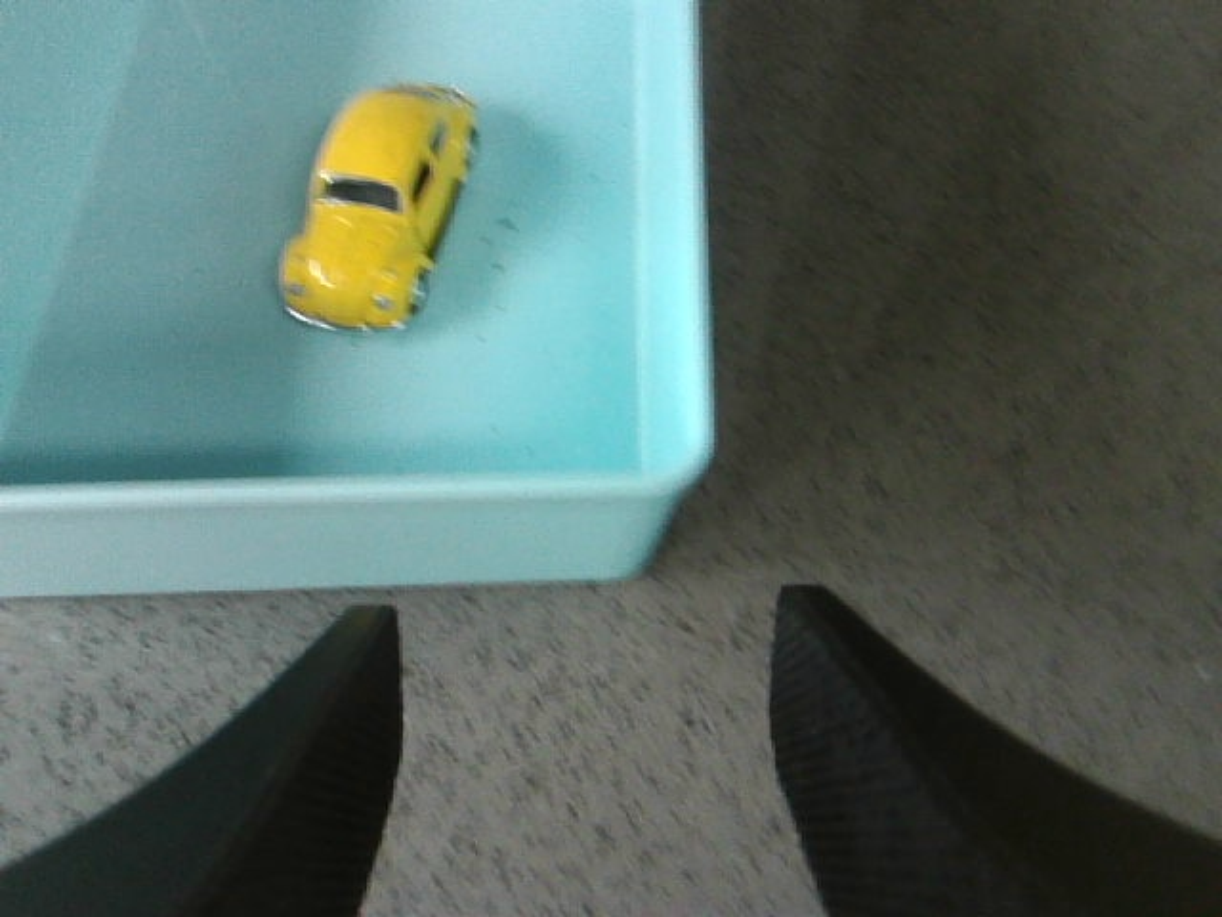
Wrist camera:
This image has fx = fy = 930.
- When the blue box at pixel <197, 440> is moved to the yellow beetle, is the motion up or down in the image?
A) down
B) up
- B) up
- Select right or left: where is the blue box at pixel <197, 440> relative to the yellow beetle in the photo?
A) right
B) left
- B) left
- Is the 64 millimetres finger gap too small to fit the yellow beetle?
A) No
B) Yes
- A) No
